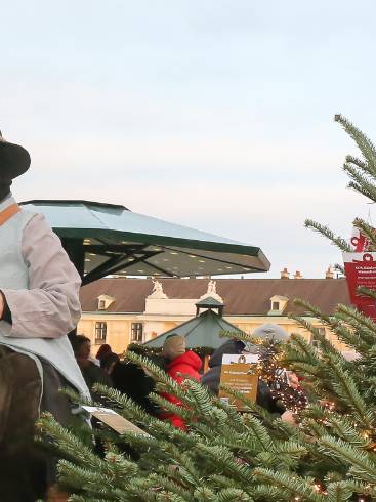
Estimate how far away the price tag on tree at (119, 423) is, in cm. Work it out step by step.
Endpoints: (80, 406), (149, 436)
True size ~ 19.6 cm
Size in pixels = sqrt((149 - 80)**2 + (436 - 406)**2) = 75 px
Focal length ~ 1110 px
Depth = focal length * true size / size in pixels = 1110 * 19.6 / 75 = 290.1 cm
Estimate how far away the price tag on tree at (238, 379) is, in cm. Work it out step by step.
Endpoints: (238, 354), (238, 410)
True size ~ 18.7 cm
Size in pixels = 410 - 354 = 56 px
Depth = focal length * true size / size in pixels = 1110 * 18.7 / 56 = 370.7 cm
